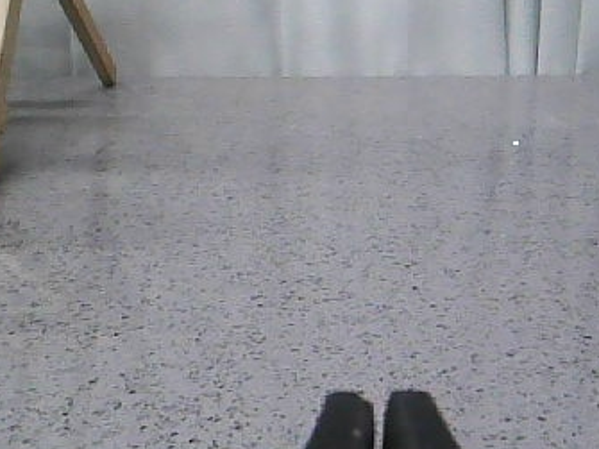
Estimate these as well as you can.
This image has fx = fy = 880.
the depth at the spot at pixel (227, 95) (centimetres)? roughly 71.0 cm
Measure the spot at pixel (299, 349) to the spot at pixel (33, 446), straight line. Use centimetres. roughly 9.7 cm
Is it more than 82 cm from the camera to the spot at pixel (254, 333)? no
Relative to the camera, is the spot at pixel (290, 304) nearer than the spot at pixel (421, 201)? yes
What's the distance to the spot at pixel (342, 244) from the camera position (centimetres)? roughly 42.7 cm
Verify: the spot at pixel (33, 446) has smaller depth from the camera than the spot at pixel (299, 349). yes
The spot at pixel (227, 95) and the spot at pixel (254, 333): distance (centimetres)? roughly 39.1 cm
